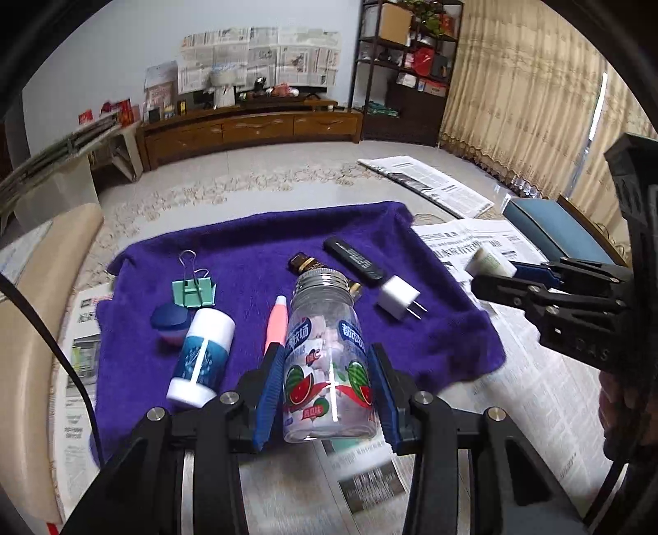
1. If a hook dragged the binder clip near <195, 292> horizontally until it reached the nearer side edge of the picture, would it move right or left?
left
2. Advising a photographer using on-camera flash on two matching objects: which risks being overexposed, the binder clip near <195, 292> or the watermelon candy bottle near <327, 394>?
the watermelon candy bottle
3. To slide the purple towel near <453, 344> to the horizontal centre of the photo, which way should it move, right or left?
left
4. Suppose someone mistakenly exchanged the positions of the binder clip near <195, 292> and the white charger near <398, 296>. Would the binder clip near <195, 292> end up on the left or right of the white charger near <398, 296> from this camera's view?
right
